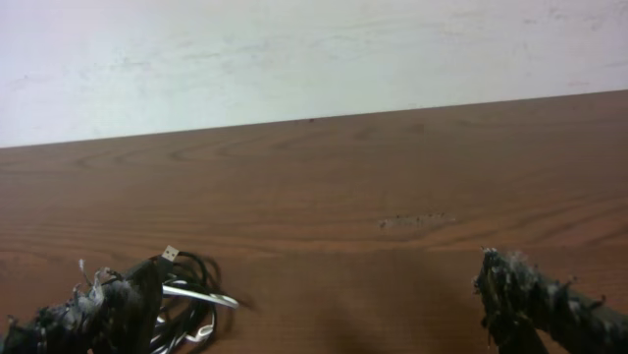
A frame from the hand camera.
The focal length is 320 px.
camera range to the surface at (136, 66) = 59.3 centimeters.
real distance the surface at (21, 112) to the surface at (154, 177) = 43.3 centimeters.
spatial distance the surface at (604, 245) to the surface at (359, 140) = 32.2 centimeters.
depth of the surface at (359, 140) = 51.9 centimeters.
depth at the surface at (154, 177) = 50.3 centimeters.
